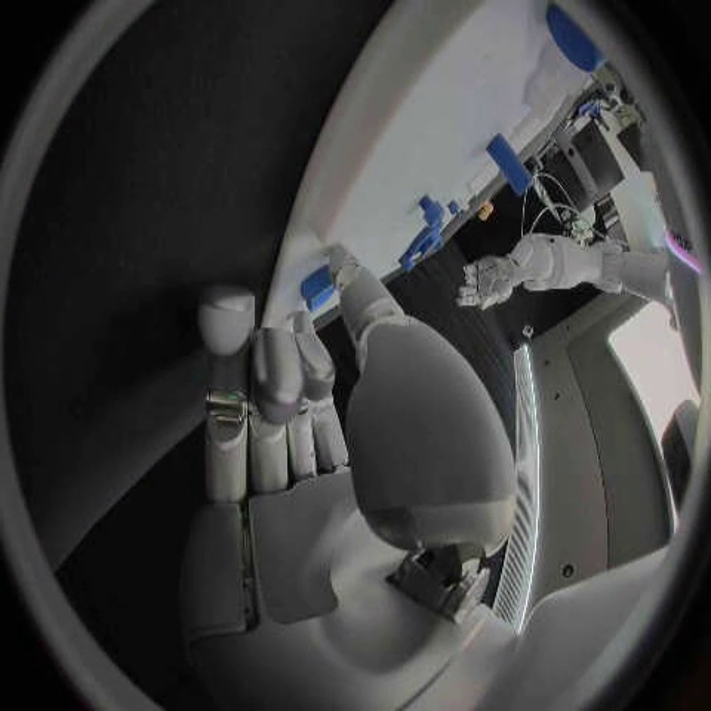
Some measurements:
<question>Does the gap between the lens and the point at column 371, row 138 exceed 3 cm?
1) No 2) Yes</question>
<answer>2)</answer>
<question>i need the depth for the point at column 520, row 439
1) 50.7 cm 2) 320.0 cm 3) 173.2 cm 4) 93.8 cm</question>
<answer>3)</answer>
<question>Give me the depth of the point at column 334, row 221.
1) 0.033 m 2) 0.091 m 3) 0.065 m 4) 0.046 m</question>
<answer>3)</answer>
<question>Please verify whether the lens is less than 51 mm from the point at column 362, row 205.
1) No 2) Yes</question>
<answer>1)</answer>
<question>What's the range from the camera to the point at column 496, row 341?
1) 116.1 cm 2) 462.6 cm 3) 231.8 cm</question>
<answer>3)</answer>
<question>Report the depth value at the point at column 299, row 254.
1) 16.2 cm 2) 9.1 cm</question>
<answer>2)</answer>
